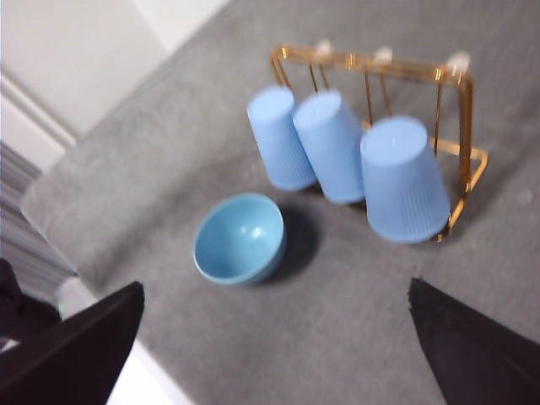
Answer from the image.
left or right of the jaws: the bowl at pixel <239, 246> left
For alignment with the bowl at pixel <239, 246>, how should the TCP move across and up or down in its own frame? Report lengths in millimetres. left 51 mm, down 170 mm
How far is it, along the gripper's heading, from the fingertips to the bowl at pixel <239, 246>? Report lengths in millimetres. roughly 350 mm
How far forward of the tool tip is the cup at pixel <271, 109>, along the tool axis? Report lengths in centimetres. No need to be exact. roughly 33 cm
